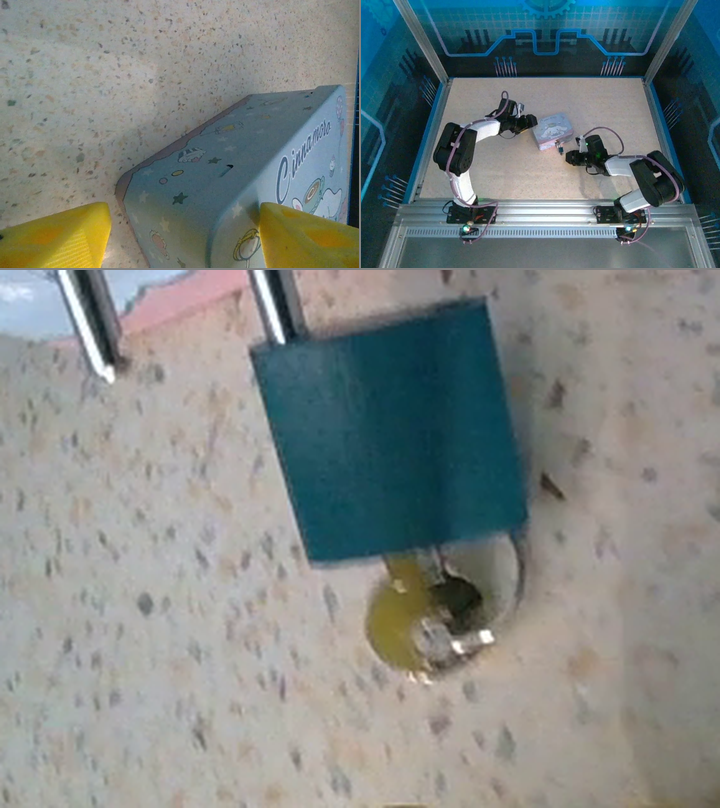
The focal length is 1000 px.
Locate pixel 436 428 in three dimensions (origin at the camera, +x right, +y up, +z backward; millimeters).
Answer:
(8, 11, -97)

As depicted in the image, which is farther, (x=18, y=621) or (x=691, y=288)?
(x=18, y=621)

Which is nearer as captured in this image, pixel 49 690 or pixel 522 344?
pixel 522 344

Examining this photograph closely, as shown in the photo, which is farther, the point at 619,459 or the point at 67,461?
the point at 67,461

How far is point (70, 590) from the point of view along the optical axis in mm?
178

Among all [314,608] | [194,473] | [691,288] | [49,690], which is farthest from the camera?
[49,690]

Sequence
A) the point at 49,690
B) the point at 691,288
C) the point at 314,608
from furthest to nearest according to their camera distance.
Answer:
the point at 49,690 → the point at 314,608 → the point at 691,288

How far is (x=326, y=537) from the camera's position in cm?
10.3

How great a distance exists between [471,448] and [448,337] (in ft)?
0.037

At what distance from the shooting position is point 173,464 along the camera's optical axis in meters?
0.160

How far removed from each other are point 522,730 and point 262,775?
0.044m

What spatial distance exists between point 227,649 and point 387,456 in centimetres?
5.7

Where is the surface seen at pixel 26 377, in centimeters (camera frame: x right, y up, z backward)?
(-6.2, 3.1, -19.7)

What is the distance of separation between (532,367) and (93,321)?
46 mm

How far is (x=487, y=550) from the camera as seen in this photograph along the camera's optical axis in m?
0.112

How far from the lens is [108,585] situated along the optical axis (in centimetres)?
17.0

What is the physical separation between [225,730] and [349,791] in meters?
0.026

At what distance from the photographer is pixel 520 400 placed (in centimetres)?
11.2

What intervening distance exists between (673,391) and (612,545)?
0.017m

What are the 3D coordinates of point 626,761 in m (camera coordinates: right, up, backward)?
(0.027, -0.022, -0.099)

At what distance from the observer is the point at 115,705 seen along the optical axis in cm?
16.5

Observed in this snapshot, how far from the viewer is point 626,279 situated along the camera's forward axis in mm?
103

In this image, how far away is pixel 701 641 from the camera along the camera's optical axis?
9.4 cm
